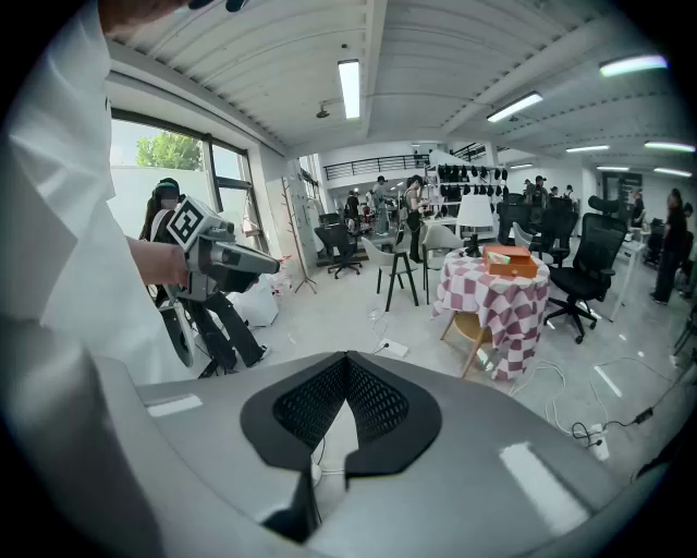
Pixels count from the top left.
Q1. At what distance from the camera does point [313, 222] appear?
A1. Point [313, 222] is at a depth of 376 centimetres.

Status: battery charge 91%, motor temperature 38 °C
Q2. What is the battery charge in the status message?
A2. The battery charge is 91%.

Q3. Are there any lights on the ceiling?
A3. Yes, there are several long lights on the ceiling.

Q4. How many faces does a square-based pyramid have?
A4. Five faces

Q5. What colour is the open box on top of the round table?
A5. The open box is orange.

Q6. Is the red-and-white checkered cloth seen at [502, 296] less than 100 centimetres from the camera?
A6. Yes.

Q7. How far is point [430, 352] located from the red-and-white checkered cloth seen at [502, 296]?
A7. Going straight from point [430, 352] to the red-and-white checkered cloth seen at [502, 296] covers 74 centimetres.

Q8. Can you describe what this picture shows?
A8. A wide-angle view from a gripper shows a bright indoor workspace with people, office chairs, a cloth-covered round table and another handheld device on the left.

